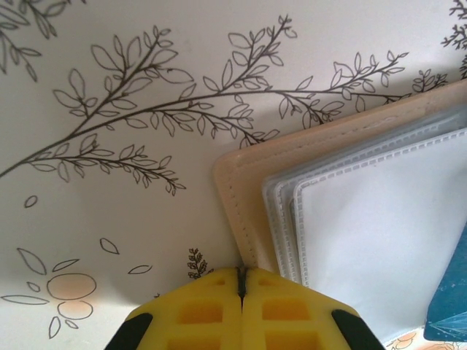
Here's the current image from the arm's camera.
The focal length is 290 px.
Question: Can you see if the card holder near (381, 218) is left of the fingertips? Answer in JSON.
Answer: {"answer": false}

